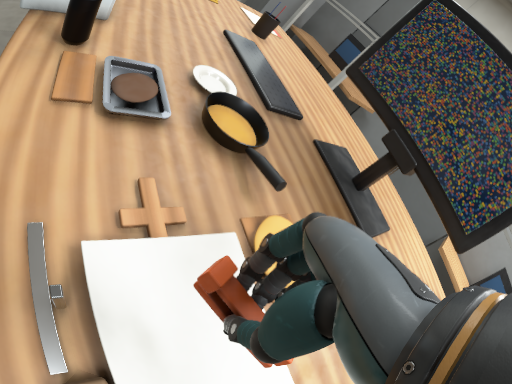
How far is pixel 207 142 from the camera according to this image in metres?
0.46

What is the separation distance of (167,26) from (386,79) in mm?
634

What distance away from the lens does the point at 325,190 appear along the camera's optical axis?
2.075 ft

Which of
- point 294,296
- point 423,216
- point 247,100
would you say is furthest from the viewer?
point 423,216

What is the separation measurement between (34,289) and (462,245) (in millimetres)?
769

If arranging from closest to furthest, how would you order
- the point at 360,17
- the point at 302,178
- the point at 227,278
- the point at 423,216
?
the point at 227,278, the point at 302,178, the point at 423,216, the point at 360,17

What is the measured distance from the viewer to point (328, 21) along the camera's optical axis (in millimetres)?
3059

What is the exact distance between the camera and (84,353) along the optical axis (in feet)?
0.60

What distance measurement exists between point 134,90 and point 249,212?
11.33 inches

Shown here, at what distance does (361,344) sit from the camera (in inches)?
2.58

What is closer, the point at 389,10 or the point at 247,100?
the point at 247,100

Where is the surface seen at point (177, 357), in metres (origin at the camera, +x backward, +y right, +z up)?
(-0.227, -0.081, -0.172)

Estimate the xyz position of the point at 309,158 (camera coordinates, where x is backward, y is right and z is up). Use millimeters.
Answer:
(-671, 139, 87)

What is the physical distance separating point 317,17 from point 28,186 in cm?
407.5

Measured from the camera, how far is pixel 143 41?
1.686 ft

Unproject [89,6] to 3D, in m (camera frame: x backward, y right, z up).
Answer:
(-0.318, -0.296, 0.330)

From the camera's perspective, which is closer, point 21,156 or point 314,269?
point 314,269

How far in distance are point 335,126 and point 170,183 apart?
0.77m

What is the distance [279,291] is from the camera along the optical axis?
0.605 feet

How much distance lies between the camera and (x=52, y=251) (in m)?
0.22

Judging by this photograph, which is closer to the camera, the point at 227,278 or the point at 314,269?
the point at 314,269

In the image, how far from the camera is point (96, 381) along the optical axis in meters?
0.16

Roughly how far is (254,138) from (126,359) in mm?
458
